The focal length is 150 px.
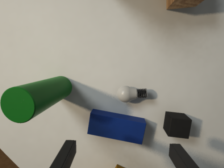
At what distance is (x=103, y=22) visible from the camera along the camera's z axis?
0.573 feet

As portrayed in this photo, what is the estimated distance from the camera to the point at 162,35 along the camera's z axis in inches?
6.78

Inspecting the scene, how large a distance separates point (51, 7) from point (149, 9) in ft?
0.382

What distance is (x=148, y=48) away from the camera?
6.91 inches

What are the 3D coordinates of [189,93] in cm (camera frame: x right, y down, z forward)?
(9.5, 1.1, 18.0)

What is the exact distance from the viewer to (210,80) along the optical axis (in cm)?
17.7

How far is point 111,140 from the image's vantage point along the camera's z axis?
19.7 centimetres

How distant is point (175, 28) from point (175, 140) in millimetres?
140

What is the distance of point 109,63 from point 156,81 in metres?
0.062

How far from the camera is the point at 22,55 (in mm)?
188

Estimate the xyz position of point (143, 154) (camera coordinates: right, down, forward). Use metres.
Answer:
(0.042, 0.094, 0.197)

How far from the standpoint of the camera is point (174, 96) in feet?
0.598

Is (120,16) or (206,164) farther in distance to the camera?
(206,164)

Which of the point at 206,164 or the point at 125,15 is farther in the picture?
the point at 206,164

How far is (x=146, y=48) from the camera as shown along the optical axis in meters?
0.176

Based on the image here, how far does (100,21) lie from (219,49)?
0.462 feet
